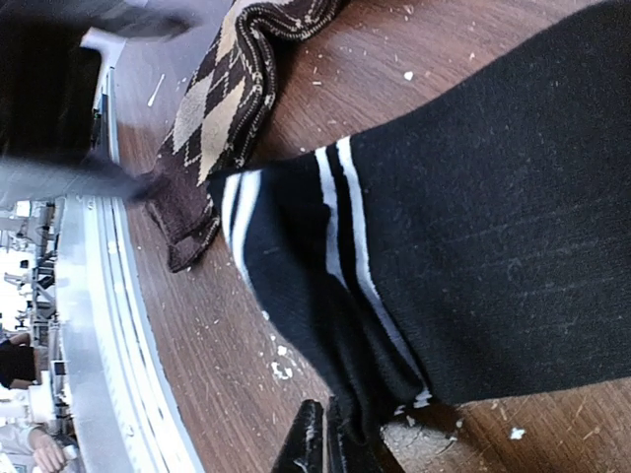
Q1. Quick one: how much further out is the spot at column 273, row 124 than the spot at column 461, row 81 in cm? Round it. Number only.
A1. 5

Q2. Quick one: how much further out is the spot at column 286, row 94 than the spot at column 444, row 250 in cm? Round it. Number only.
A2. 5

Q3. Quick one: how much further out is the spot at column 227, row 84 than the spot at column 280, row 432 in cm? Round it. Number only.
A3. 3

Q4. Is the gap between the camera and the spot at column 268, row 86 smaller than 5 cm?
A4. nope

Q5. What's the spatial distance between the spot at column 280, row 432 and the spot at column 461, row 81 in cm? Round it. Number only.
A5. 13

